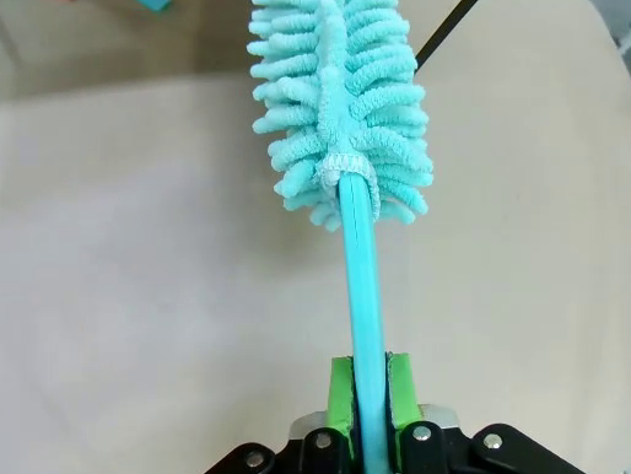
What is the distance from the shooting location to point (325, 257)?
0.304 metres

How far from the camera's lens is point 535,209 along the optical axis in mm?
369

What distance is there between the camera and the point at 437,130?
1.172 feet

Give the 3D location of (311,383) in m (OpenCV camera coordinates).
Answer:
(-0.003, 0.095, 0.280)

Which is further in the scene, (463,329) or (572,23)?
(572,23)

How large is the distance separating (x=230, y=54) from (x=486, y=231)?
0.249 meters

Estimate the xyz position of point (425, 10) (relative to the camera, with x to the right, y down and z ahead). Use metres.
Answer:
(0.106, -0.225, 0.394)

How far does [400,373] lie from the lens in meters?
0.125

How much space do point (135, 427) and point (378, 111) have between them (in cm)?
22.9

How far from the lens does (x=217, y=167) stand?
299 millimetres

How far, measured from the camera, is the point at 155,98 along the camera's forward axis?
29.8cm

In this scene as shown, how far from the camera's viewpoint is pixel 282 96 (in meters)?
0.151

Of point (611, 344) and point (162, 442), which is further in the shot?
point (611, 344)

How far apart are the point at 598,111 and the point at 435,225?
0.980ft

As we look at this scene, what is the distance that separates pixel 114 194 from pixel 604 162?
18.83 inches

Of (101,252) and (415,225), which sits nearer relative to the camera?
(101,252)

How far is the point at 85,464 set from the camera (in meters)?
0.227
